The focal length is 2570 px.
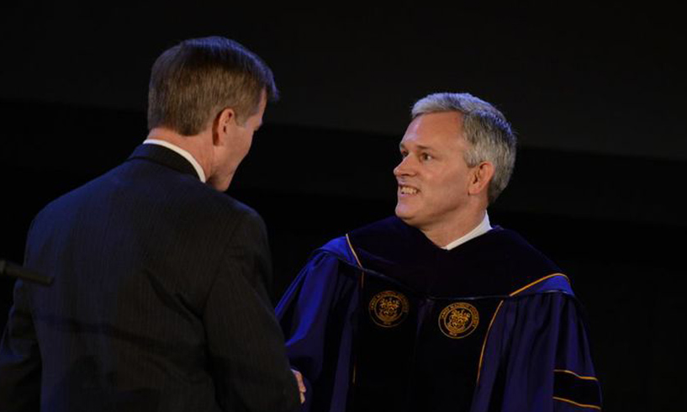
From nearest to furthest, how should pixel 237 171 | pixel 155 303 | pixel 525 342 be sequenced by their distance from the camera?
pixel 155 303 → pixel 525 342 → pixel 237 171

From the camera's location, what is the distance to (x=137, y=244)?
200 inches

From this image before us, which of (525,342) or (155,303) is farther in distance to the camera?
(525,342)

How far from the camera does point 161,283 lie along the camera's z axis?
5075 millimetres

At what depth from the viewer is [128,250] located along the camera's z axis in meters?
5.09

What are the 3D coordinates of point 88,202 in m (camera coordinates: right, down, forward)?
(-0.52, -0.01, 5.26)

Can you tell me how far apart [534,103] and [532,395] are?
15.1ft

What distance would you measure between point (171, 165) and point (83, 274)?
32 centimetres

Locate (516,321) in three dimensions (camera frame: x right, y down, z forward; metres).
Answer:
(0.50, 0.33, 7.33)

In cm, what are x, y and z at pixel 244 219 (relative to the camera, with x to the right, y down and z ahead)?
(-20, 3, 516)

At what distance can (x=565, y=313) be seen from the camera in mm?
7283

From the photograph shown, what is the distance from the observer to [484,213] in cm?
784

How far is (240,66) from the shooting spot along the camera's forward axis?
5.43 metres

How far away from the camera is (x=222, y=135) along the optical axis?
5.43m

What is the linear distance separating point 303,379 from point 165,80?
2047 millimetres

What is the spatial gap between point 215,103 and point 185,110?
7 centimetres

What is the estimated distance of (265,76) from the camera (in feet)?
18.3

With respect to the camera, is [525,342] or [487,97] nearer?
[525,342]

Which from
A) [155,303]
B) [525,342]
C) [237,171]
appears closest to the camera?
[155,303]

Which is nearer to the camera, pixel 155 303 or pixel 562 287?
pixel 155 303

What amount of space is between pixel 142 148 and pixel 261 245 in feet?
1.16

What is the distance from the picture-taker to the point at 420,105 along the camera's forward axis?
7729 mm

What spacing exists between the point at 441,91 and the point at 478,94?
17cm
